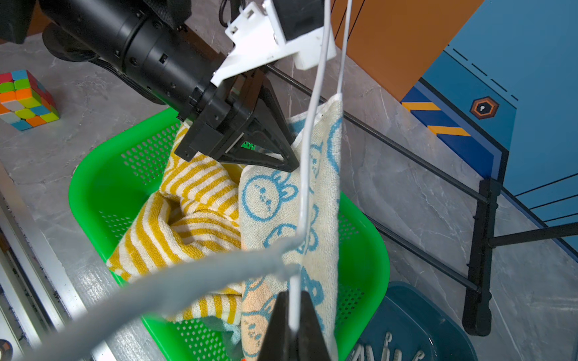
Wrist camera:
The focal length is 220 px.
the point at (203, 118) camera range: 154 mm
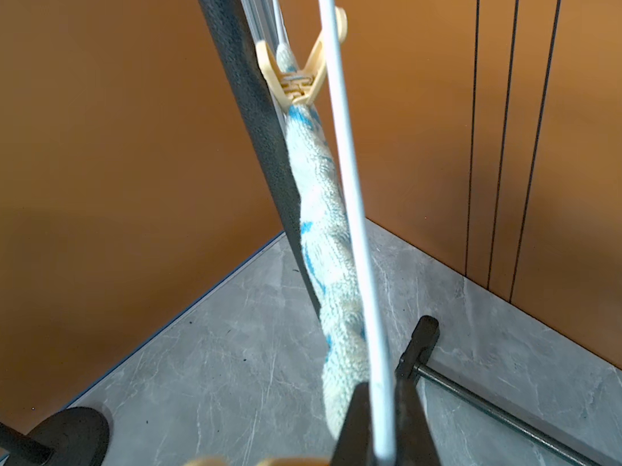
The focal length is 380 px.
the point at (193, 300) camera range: 706 mm
